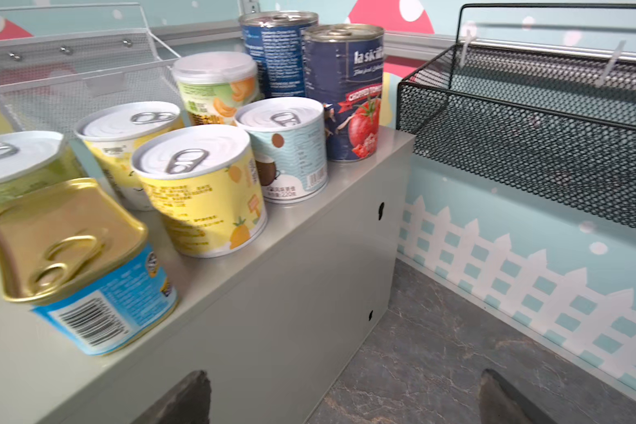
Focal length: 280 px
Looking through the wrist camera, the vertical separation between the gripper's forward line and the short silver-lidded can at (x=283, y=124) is 6.2cm up.
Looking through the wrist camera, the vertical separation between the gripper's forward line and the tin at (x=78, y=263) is 1.9cm up.
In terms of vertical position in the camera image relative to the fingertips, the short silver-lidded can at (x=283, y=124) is further up.
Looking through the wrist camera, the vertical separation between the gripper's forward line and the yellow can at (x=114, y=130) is 5.8cm up.
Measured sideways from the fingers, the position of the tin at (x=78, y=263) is 12.0cm to the left.
